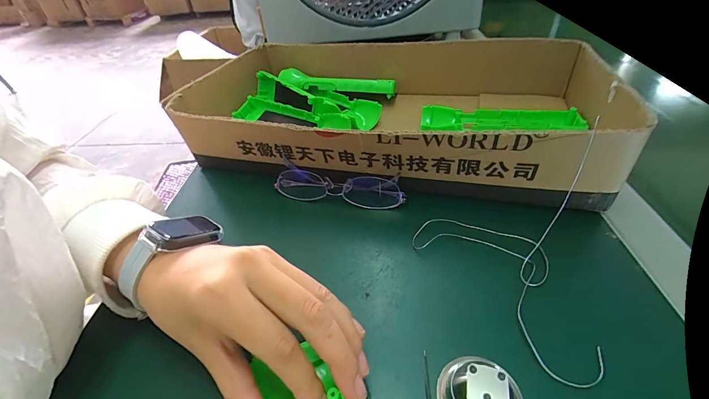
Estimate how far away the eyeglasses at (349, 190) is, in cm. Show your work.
Edges: (277, 176), (406, 197)
Physical size: about 12.5 cm
Size in the image = sqrt((406 - 277)^2 + (197 - 176)^2) = 131 px
Focal length: about 330 px
Depth = focal length * physical size / size in the image = 330 * 12.5 / 131 = 31.5 cm
